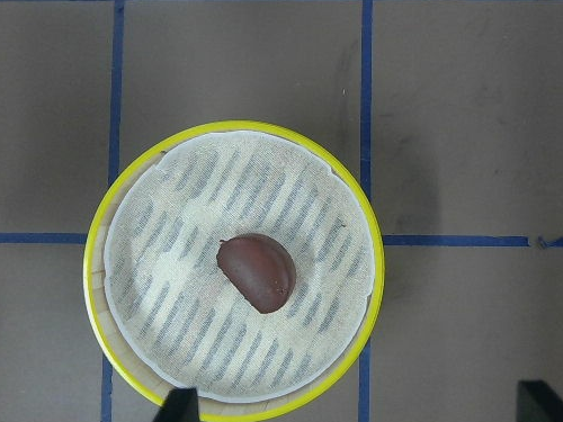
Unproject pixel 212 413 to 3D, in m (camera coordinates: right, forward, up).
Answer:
(-0.052, 0.400, -0.153)

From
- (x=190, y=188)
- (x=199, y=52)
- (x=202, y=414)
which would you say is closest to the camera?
(x=202, y=414)

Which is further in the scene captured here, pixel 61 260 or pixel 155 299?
pixel 61 260

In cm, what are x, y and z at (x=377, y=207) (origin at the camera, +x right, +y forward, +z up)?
(9.2, 49.4, 0.3)

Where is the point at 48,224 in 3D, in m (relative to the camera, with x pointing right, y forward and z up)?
(-0.225, 0.523, -0.013)

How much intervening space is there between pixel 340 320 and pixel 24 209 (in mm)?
330

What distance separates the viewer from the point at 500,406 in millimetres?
480

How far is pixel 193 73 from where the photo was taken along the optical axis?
0.513m

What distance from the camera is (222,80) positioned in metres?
0.510

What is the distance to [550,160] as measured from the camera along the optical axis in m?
0.479

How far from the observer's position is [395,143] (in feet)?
1.618

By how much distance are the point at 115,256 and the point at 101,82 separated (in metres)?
0.195

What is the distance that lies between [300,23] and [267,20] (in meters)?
0.032

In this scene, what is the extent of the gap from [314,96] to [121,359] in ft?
0.943

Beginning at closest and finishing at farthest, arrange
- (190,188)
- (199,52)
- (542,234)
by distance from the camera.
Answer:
(190,188) → (542,234) → (199,52)

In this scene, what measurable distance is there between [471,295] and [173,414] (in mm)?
410

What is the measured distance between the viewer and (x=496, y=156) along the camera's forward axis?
48.4 cm

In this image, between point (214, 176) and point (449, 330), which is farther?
point (449, 330)

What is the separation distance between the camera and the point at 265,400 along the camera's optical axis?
409 millimetres

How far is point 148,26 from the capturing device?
1.699ft

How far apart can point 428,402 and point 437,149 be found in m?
0.241

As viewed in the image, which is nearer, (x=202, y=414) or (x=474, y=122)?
(x=202, y=414)

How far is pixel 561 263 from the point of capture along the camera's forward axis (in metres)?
0.477
